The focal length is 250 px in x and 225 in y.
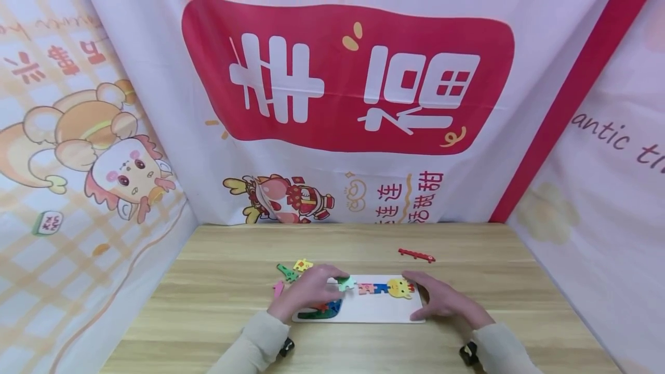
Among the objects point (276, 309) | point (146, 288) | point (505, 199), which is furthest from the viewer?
point (505, 199)

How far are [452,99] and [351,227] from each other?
49.4 cm

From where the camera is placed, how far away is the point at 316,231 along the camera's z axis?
31.67 inches

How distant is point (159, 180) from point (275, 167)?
28.4cm

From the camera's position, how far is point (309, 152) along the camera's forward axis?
0.639m

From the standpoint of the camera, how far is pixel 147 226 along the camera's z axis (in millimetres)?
600

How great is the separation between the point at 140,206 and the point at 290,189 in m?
0.365

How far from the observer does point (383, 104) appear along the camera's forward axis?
0.545m

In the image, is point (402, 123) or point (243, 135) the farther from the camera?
point (243, 135)

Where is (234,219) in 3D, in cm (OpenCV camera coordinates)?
(-34.6, 12.4, 84.1)

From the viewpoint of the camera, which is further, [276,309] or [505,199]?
[505,199]

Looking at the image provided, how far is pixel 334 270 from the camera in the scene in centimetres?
56.2

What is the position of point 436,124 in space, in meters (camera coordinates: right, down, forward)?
(0.231, -0.160, 0.582)

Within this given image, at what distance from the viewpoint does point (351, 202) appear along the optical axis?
0.751 meters

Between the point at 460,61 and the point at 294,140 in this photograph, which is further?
the point at 294,140

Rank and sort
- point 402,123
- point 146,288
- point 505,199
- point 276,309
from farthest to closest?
point 505,199
point 146,288
point 402,123
point 276,309

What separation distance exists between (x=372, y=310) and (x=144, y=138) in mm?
705

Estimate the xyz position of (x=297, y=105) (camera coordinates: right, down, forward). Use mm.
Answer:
(-90, -201, 557)

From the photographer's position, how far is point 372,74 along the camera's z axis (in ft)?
1.671

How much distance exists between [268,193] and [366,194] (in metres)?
0.291

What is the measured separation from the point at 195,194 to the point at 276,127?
1.190 feet

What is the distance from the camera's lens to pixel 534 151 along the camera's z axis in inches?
25.54

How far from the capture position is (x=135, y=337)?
54.0 centimetres
